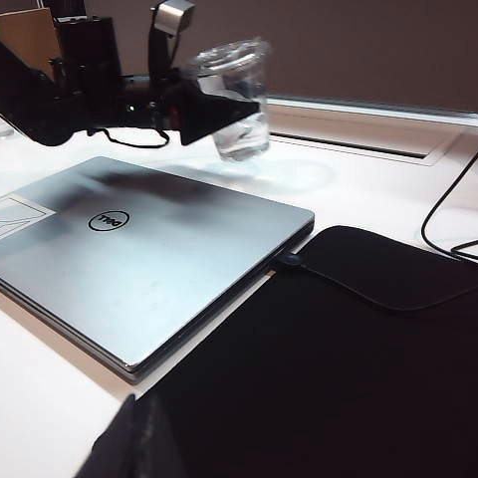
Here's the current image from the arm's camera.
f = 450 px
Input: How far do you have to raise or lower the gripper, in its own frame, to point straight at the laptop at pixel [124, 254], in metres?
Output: down: 0.133
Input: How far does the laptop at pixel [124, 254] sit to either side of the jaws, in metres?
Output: left: 0.050
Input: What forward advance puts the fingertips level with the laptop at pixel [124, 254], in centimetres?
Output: 26.0
